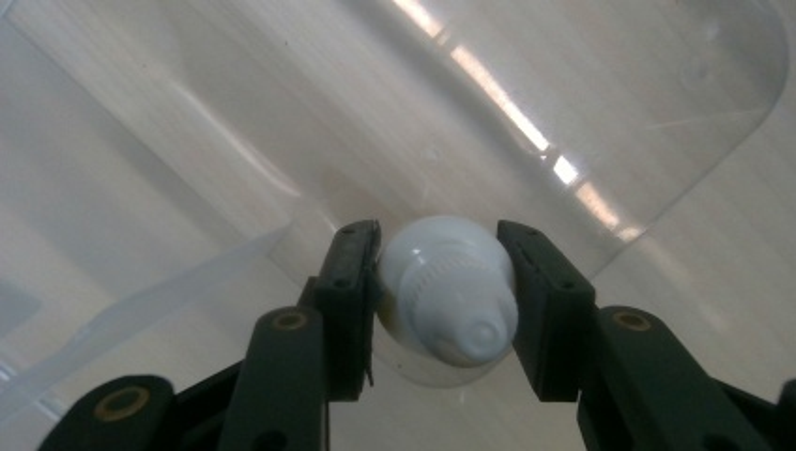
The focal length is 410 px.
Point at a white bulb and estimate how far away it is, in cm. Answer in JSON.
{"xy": [449, 286], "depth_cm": 7.1}
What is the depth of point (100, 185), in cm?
15.0
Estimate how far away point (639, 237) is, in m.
0.145
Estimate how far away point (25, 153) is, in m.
0.149
